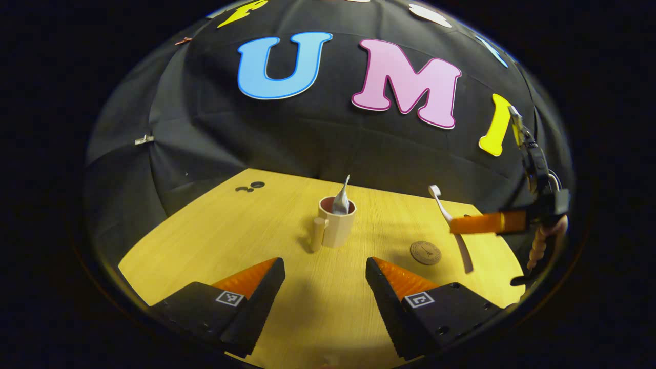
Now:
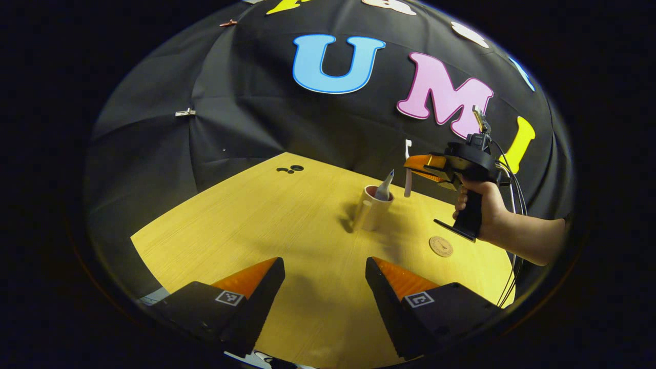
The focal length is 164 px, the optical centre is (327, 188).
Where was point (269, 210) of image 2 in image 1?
[224, 235]
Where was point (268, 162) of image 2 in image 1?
[229, 181]
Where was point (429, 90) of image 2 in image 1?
[387, 77]
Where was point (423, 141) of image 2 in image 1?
[388, 134]
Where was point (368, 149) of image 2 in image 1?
[329, 153]
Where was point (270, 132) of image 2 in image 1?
[229, 150]
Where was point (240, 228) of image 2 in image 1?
[197, 258]
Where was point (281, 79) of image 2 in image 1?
[230, 91]
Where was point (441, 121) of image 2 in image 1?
[405, 109]
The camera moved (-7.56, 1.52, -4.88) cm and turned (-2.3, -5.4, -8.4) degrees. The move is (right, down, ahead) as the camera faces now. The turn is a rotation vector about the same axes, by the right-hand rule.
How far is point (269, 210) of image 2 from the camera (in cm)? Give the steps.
In image 1: (224, 235)
Lens distortion: too large to triangulate
Depth by eye ≈ 38.3 cm
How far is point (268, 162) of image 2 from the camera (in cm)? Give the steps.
In image 1: (229, 181)
Lens distortion: too large to triangulate
Depth by eye ≈ 63.5 cm
